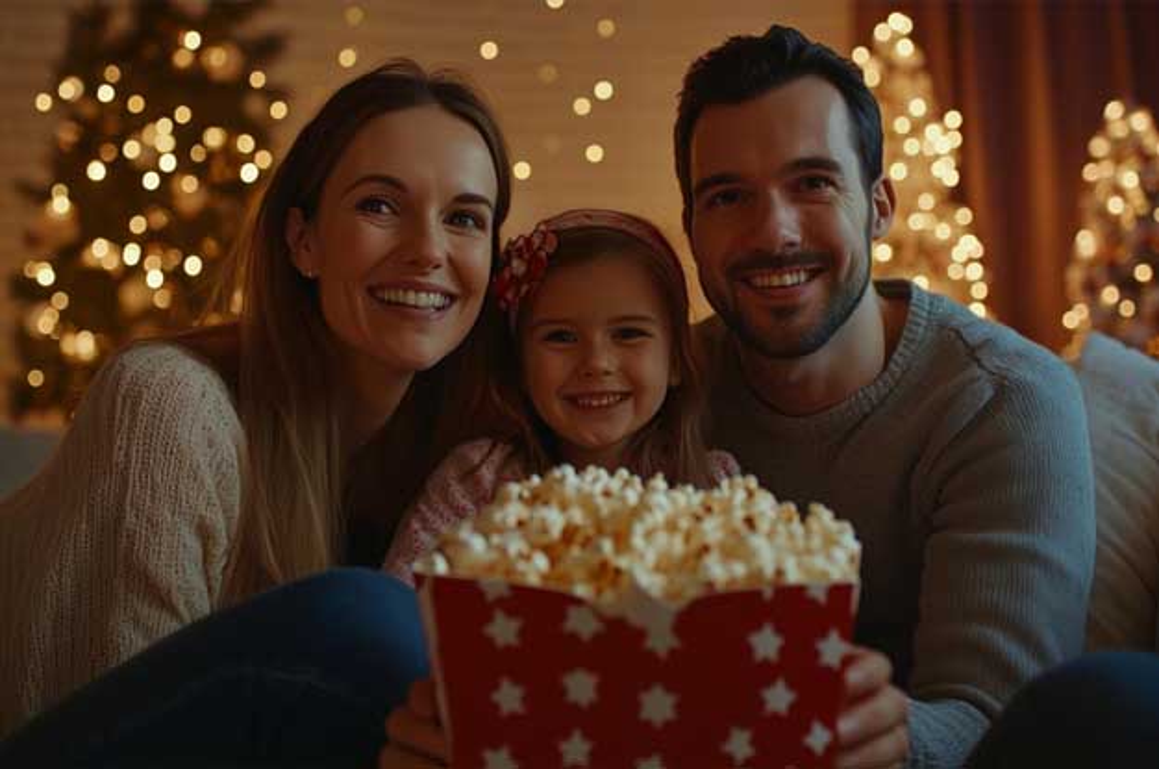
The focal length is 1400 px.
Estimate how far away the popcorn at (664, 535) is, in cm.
116.0
